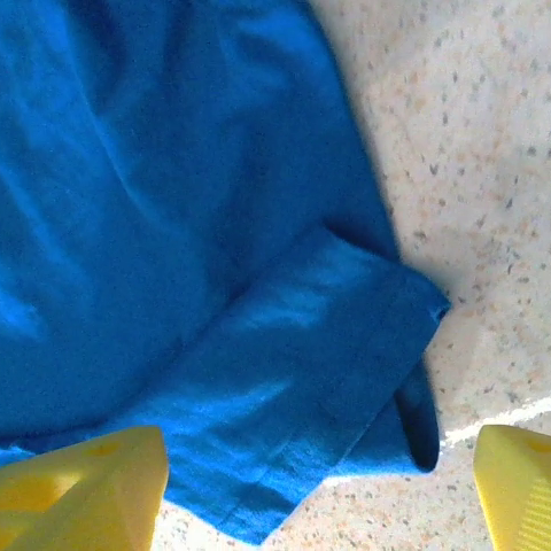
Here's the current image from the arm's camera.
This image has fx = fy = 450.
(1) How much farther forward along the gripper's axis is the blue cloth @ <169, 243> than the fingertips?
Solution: Estimated 4.5 inches.
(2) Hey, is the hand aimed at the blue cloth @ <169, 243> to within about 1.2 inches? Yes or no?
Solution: no
